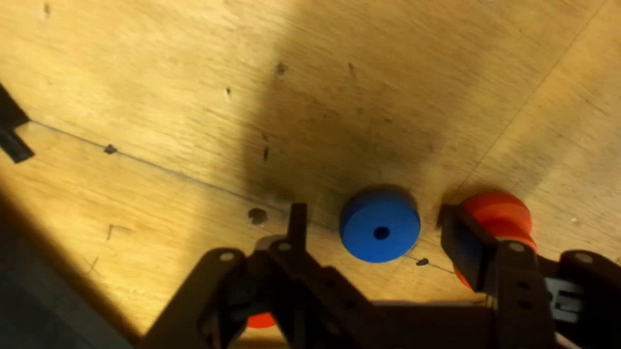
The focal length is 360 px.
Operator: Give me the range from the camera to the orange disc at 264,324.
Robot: Looking through the camera, the orange disc at 264,324 is about 18.8 cm away.
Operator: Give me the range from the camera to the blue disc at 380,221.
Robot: Looking through the camera, the blue disc at 380,221 is about 15.2 cm away.
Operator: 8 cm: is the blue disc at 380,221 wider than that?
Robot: No.
